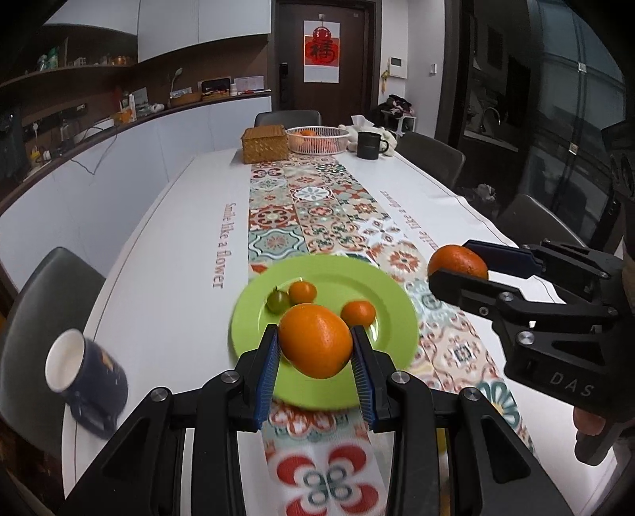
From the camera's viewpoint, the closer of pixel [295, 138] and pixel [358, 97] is pixel [295, 138].
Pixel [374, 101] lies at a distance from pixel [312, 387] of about 2367 millimeters.
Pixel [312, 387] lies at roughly 219 millimeters from the camera.
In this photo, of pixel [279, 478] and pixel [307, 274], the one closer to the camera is pixel [279, 478].
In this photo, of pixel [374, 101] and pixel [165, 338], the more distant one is pixel [374, 101].
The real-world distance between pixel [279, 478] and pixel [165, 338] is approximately 220 millimeters.
